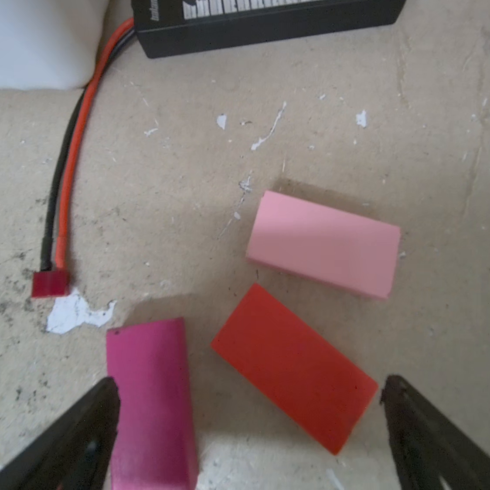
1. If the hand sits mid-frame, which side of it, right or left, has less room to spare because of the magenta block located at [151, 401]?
Left
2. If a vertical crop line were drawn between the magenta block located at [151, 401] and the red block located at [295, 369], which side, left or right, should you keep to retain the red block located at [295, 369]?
Right
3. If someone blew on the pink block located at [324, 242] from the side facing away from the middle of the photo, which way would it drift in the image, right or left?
Left
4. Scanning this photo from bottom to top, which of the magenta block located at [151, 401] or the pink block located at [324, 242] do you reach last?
The pink block
